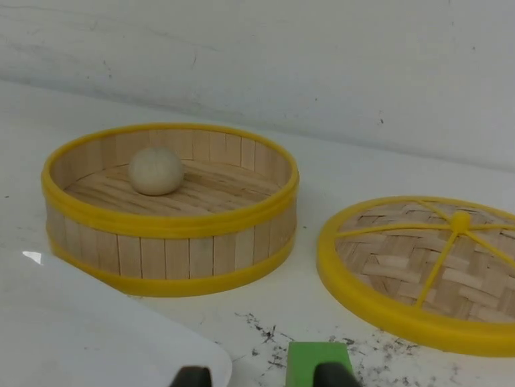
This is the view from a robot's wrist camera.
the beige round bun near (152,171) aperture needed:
2.0 inches
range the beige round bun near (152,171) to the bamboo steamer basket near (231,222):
5.2 inches
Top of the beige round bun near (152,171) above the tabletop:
2.4 inches
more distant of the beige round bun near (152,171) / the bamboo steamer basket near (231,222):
The beige round bun
